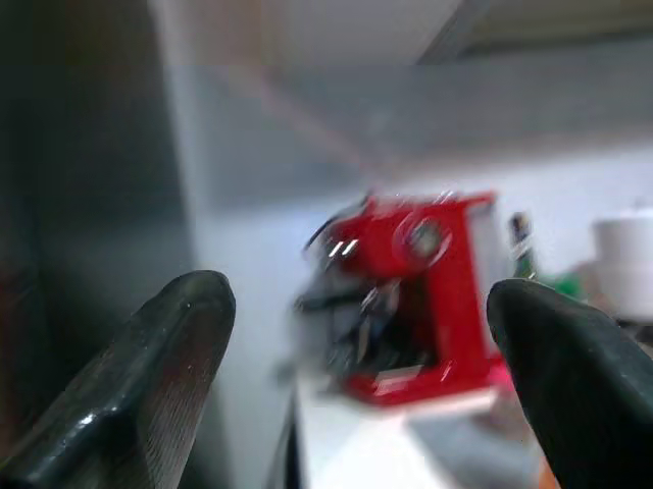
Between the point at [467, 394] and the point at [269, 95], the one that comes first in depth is the point at [467, 394].
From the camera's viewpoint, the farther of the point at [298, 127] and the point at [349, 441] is the point at [298, 127].
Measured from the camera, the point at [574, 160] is 85.6 centimetres away.
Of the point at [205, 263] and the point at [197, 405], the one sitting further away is the point at [205, 263].
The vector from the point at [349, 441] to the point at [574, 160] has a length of 73.5 centimetres.
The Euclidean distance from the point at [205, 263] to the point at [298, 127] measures 32.4 centimetres.
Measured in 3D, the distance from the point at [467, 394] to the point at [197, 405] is 55.2 centimetres.
